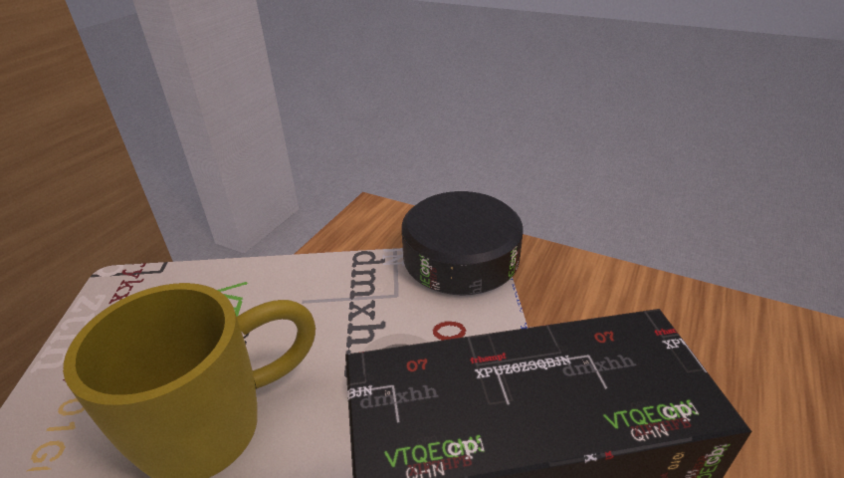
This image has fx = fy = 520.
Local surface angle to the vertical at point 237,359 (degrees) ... 1 degree
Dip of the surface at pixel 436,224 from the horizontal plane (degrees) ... 0 degrees
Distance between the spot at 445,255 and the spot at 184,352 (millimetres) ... 161 mm
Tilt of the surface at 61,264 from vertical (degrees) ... 0 degrees
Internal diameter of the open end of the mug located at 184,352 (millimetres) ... 62 mm
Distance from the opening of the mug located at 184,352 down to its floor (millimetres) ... 70 mm
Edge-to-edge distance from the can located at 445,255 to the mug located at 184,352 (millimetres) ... 89 mm
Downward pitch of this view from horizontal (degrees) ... 37 degrees
